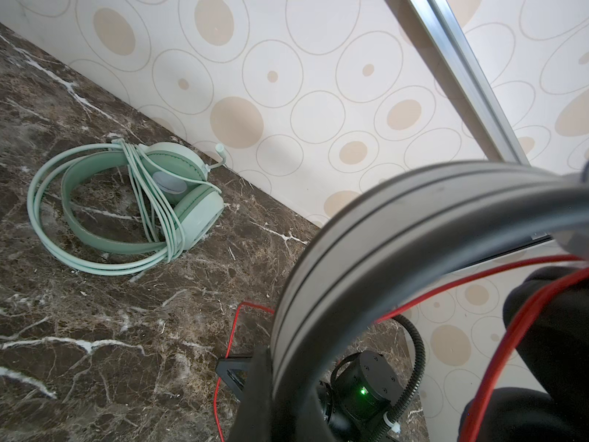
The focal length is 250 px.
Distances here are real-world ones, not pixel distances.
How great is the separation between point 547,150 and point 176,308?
740 mm

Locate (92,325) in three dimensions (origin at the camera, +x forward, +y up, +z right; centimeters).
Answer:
(27.3, -11.5, -23.8)

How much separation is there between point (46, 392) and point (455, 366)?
2.930ft

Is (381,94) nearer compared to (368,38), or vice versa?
(368,38)

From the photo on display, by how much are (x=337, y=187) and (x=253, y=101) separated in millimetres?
277

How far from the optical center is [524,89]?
44.0cm

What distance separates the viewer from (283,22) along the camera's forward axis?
36.4 cm

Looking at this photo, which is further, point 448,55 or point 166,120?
point 166,120

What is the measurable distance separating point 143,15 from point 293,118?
273mm

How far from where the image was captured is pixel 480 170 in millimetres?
66

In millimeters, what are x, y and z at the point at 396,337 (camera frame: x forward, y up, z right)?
(748, -319, 294)

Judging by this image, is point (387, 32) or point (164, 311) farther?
point (387, 32)

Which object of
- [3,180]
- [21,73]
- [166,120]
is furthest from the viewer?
[166,120]

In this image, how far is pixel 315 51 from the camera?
0.394 meters

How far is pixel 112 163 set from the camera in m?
0.331

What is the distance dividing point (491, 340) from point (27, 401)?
3.051 feet

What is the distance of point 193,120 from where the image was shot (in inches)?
18.65

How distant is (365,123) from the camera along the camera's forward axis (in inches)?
19.27

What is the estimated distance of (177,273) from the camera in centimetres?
37.0

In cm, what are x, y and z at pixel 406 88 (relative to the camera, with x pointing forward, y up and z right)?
(43.9, 21.1, 19.0)

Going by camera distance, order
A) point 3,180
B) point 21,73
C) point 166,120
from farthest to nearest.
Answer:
point 166,120, point 21,73, point 3,180

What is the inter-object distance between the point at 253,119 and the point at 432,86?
31.7 cm

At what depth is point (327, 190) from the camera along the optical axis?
0.623m
